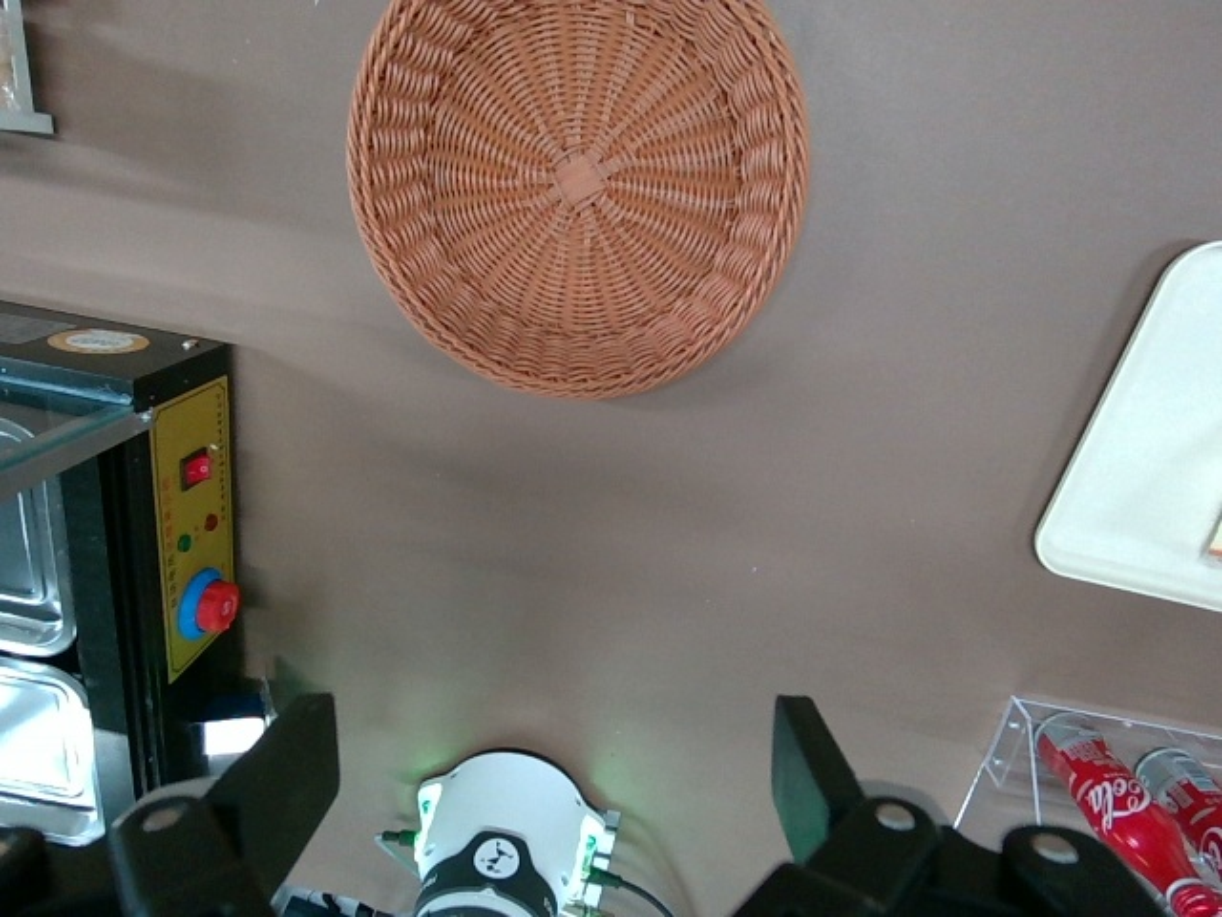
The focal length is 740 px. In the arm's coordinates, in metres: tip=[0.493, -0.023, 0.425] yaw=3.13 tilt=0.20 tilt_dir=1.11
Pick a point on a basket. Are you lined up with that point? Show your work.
Basket: pixel (579, 182)
Going straight down, the gripper lands at: (643, 355)
Gap right in the image ≈ -0.046 m
Gap up in the image ≈ 0.115 m
Image right, in the arm's axes = (cos(yaw), sin(yaw)) = (cos(3.13), sin(3.13)) = (-1.000, 0.012)
Image up, in the arm's axes = (-sin(yaw), cos(yaw)) = (-0.012, -1.000)
Move = gap right * image right + gap up * image up = -0.046 * (-1.000, 0.012) + 0.115 * (-0.012, -1.000) = (0.045, -0.116) m
New position = tip + move = (0.493, -0.023) + (0.045, -0.116) = (0.538, -0.139) m
Length of the move = sqrt(0.045^2 + (-0.116)^2) = 0.124 m
Lined up (within 0.02 m)? 0.124 >= 0.02, so no
